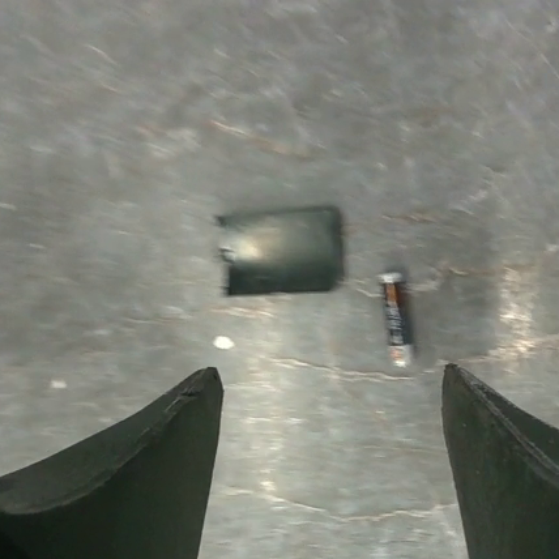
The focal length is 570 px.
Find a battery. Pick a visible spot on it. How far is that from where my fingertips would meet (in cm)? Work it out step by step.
Where the fingertips would meet: pixel (330, 380), depth: about 14.9 cm
Battery: pixel (393, 286), depth: about 25.6 cm
Forward = object depth - fingertip depth = 25.6 - 14.9 = 10.7 cm
Right of the fingertips: about 2.8 cm
Down from the fingertips: about -3.0 cm
Straight-line distance = sqrt(forward^2 + right^2 + down^2) = sqrt(10.7^2 + 2.8^2 + (-3.0)^2) = 11.5 cm
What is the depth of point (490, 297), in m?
0.249
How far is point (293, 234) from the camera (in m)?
0.263
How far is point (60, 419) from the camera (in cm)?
30.2
